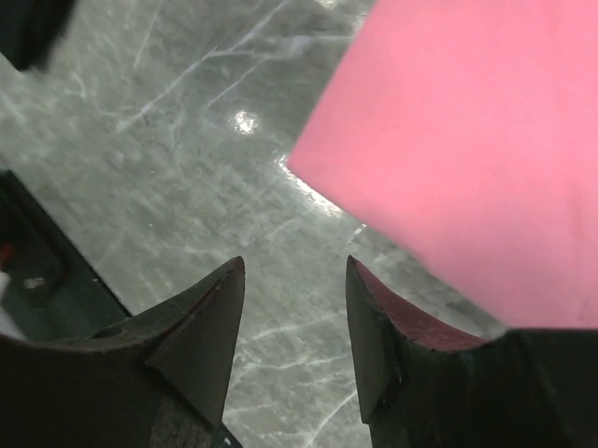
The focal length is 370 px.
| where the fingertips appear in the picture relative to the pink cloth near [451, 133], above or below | below |
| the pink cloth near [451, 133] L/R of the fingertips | right |
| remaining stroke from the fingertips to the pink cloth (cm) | 8.1 |
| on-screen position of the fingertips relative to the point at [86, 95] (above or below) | below |
